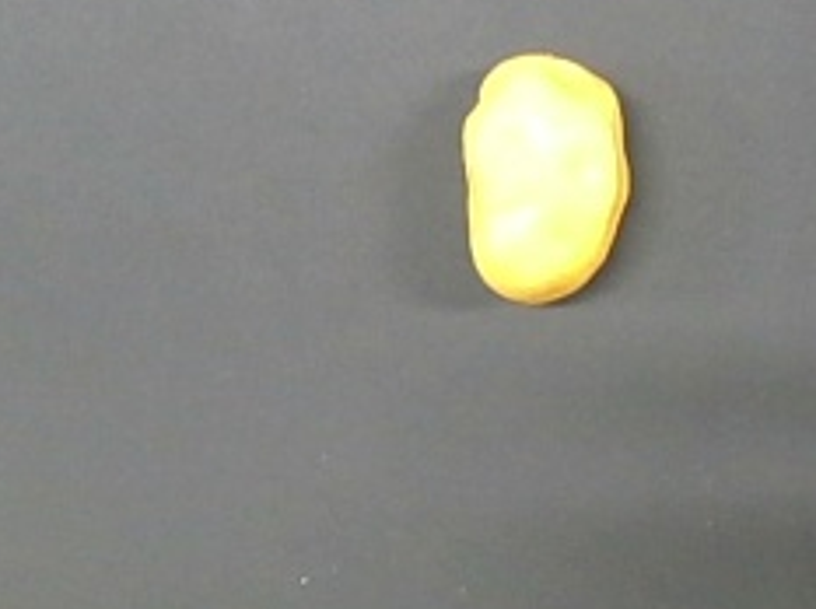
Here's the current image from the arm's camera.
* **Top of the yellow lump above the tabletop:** 1.9 in
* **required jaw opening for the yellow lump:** 2.3 in
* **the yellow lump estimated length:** 3.5 in
